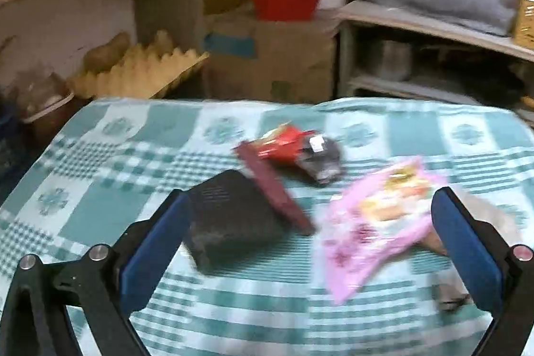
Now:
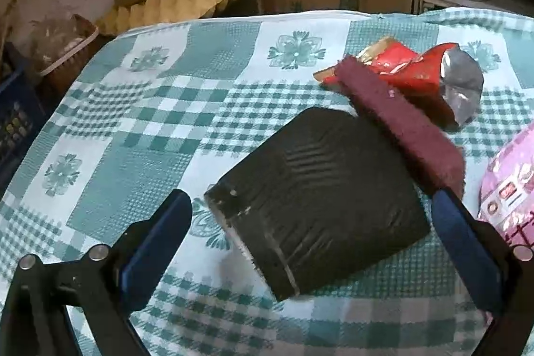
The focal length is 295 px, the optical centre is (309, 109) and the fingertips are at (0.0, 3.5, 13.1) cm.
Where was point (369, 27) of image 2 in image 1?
[275, 115]
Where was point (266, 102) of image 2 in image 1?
[200, 165]
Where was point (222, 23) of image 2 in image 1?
[173, 105]
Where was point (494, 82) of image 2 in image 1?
[363, 154]
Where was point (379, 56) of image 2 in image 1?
[280, 136]
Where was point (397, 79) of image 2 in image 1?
[275, 155]
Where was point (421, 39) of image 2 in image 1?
[312, 124]
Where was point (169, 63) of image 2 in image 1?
[133, 131]
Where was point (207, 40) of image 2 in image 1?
[162, 117]
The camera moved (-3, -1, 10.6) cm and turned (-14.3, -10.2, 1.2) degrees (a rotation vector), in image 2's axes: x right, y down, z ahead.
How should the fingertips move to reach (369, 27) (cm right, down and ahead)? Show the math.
Match in image 1: (275, 115)
Lens distortion: small
With the camera's turn undone = (275, 115) rotated by (14.3, 10.2, -1.2) degrees = (327, 40)
Disparity in x = 327 - 369 = -42 px
Pixels from centre = 327 - 309 = 18 px
Depth = (focal length × move right - pixels from centre × move ahead) / disparity = (295 × (-3) - 18 × 10.6) / (-42) = (-885 - 190.8) / (-42) = -1075.8 / (-42) = 25.6 cm
Right of the camera ≈ 5.5 cm
Down from the camera ≈ -7.5 cm
Offset = (right, down, depth) - fingertips = (5.5, -7.5, 25.6) - (0.0, 3.5, 13.1) = (5.5, -11.0, 12.5) cm
Between the fingers? no
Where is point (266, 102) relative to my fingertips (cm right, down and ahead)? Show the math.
Match in image 1: (200, 165)
Lens distortion: too large to triangulate
Depth ≈ 21.0 cm
Right of the camera = (x - centre x) × depth / focal length = (266 - 309) × 21.0 / 295 = -3.1 cm
Down from the camera = (y - centre y) × depth / focal length = (102 - 109) × 21.0 / 295 = -0.5 cm
Offset = (right, down, depth) - fingertips = (-3.1, -0.5, 21.0) - (0.0, 3.5, 13.1) = (-3.1, -4.0, 7.9) cm
Between the fingers? no
